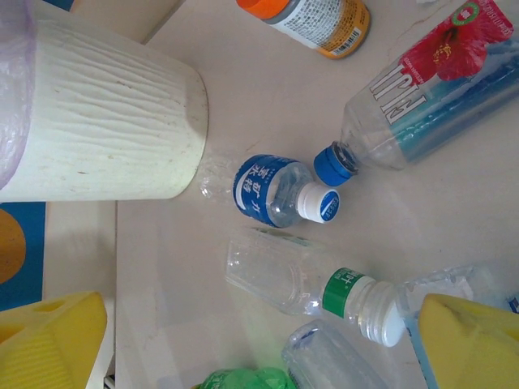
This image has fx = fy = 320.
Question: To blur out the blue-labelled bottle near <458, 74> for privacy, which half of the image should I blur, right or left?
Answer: right

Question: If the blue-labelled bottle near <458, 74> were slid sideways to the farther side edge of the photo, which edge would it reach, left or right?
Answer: left

